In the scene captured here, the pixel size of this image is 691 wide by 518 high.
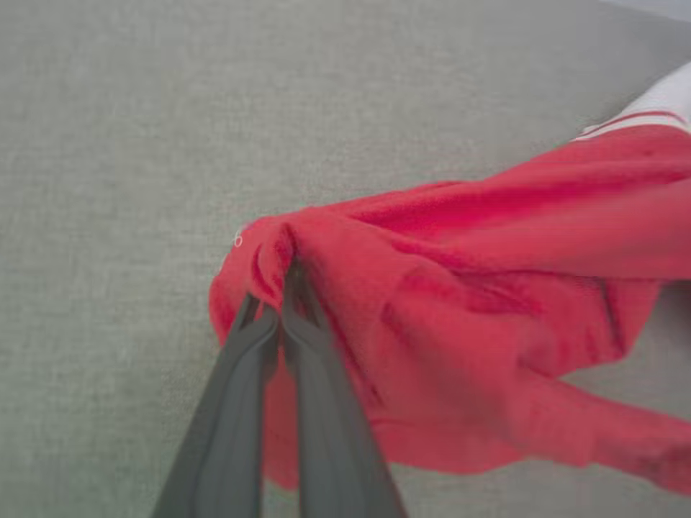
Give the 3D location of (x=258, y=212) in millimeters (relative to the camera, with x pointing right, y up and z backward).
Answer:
(-44, 23, -174)

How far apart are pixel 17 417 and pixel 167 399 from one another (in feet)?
0.193

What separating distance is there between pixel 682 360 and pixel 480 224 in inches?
5.52

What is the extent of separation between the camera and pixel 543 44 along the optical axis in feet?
0.949

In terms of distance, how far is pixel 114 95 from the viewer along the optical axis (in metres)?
0.179

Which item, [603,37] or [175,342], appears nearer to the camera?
[175,342]

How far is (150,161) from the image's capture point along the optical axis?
0.556 feet

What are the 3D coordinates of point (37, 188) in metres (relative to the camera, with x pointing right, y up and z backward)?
(-0.150, 0.035, -0.151)

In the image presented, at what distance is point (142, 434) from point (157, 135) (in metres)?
0.145

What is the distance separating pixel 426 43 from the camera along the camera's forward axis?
0.254 m

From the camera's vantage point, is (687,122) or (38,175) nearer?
(38,175)

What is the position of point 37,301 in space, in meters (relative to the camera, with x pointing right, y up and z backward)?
(-0.133, -0.019, -0.136)

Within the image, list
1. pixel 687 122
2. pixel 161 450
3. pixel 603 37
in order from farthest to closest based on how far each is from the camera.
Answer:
pixel 603 37 → pixel 687 122 → pixel 161 450

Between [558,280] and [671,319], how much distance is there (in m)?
0.090

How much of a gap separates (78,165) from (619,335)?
28.7cm

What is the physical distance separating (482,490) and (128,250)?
0.192 m

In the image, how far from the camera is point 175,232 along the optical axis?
6.30 inches

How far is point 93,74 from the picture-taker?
182 mm

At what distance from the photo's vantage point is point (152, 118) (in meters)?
0.179

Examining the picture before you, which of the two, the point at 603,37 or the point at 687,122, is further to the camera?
the point at 603,37

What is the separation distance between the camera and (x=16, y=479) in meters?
0.117

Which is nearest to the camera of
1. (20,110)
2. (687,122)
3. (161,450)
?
(161,450)

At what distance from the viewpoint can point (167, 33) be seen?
8.14 inches
